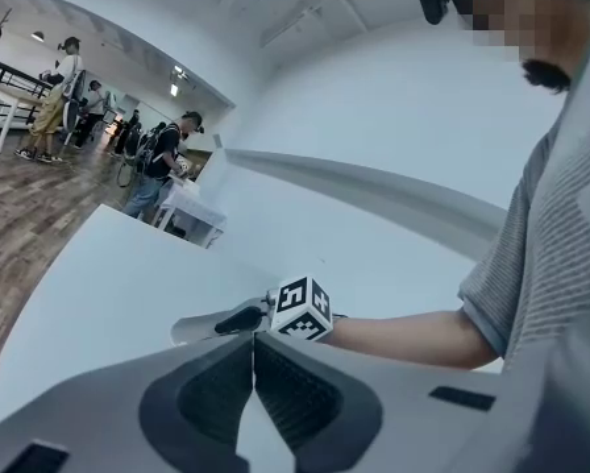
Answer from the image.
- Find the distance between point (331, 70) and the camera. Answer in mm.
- 1529mm
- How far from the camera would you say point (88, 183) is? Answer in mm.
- 1874mm
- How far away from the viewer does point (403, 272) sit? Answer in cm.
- 81.2cm
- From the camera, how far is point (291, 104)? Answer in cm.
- 173.7cm
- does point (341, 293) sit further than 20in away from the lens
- yes
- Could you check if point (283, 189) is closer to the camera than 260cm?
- yes
